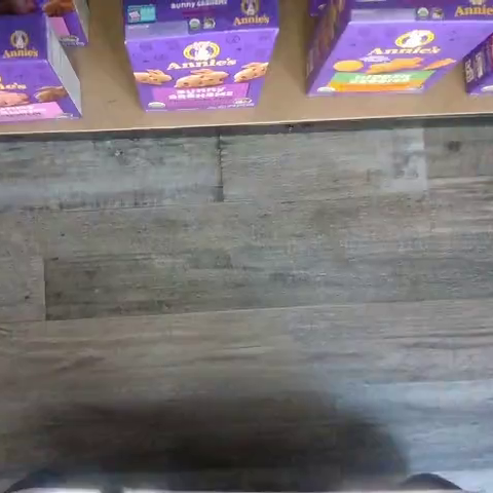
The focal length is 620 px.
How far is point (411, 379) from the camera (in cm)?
78.2
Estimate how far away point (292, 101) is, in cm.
75.1
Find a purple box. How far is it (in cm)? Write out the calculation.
Location: (199, 53)
Edges: (128, 55), (270, 55)
Span in pixels = 270 − 128 = 142 px
Real span ≈ 13.7 cm
Depth = focal length × real span / span in pixels = 620 × 13.7 / 142 = 59.8 cm
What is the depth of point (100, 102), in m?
0.760
